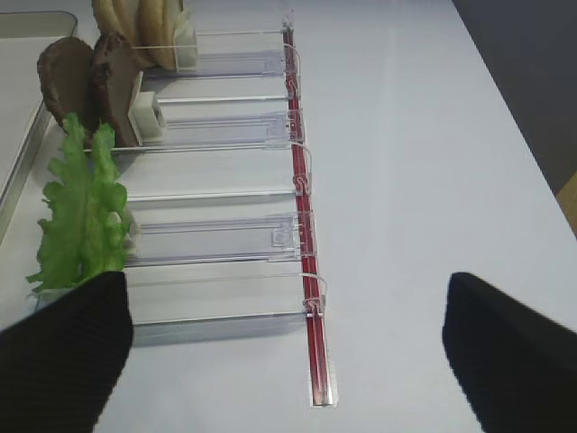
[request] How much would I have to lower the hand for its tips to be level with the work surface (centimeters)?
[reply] The drop is 17.0 centimetres.
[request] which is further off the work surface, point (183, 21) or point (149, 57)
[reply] It's point (183, 21).
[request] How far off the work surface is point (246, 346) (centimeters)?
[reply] It's 0.0 centimetres up.
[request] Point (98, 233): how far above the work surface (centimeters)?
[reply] Its height is 6.7 centimetres.
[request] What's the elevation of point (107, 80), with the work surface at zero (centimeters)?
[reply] It's 8.3 centimetres up.
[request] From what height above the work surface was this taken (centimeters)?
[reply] The camera is at 28.3 centimetres.
